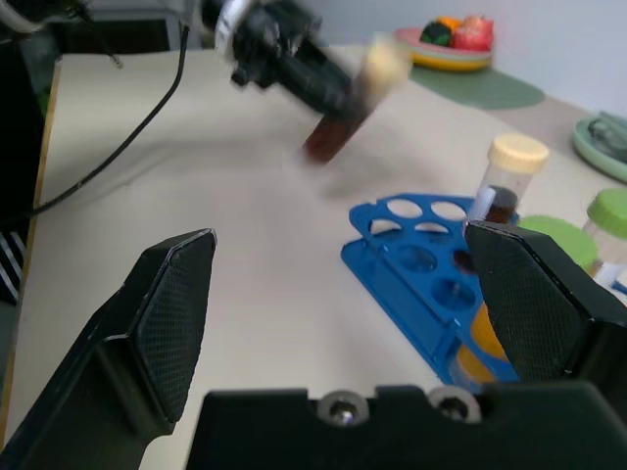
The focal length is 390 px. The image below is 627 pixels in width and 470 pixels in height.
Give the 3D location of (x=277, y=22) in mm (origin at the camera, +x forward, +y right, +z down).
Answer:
(274, -25, -152)

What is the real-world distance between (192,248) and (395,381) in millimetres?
191

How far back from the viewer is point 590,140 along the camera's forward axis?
502 millimetres

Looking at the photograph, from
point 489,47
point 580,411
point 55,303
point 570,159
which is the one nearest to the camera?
point 580,411

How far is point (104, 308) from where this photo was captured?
2.56 inches

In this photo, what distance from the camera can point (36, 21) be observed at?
0.293m

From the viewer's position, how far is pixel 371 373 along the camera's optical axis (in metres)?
0.241

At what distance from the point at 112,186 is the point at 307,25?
23.5 cm

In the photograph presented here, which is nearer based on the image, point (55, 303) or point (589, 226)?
point (589, 226)

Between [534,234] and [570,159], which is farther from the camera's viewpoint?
[570,159]

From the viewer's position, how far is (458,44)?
0.739 m

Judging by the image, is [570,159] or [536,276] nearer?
[536,276]

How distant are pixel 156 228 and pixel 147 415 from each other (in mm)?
286

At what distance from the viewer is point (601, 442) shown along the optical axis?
4.3 centimetres

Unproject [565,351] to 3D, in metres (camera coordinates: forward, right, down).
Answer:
(0.065, 0.043, 0.020)

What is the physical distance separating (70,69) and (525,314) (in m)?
0.742

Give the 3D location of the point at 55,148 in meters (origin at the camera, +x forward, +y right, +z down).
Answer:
(0.419, -0.283, -0.096)

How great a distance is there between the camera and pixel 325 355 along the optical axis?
0.819 feet

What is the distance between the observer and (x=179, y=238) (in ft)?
0.293

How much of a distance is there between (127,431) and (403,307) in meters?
0.215

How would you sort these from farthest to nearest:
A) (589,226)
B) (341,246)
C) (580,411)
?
(341,246) > (589,226) > (580,411)

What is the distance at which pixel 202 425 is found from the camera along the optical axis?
0.046 m
